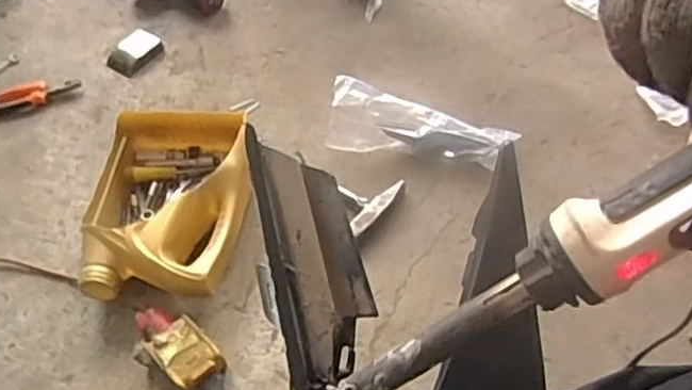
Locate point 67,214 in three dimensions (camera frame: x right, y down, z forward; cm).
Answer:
(-41.9, 3.2, 103.5)

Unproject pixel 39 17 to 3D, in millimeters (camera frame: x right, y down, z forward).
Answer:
(-578, -332, 1338)

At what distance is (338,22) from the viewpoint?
4.235 ft

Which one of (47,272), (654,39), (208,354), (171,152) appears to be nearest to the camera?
(654,39)

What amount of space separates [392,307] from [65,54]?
2.573 ft

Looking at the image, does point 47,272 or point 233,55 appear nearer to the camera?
point 47,272

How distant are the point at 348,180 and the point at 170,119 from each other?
0.931ft

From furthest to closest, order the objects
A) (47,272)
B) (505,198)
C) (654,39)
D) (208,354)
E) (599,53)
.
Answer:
(599,53)
(47,272)
(208,354)
(505,198)
(654,39)

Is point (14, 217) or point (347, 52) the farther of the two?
point (347, 52)

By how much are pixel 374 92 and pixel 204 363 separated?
1.584 ft

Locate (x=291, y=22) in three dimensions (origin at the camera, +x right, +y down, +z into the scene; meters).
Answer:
(-0.100, -0.319, 1.294)

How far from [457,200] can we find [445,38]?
14.88 inches

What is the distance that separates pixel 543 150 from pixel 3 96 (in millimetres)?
901

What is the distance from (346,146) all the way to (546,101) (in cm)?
35.0

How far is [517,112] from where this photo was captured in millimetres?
1111

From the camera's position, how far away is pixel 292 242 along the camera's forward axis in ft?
0.82

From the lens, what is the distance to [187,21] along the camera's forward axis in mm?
1315

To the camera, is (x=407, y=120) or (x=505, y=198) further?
(x=407, y=120)

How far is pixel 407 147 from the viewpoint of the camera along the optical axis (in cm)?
104.4

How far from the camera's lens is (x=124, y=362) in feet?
2.89

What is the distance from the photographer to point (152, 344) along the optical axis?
2.748 ft

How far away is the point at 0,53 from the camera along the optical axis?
1.28 metres

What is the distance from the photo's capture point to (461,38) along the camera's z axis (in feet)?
4.07
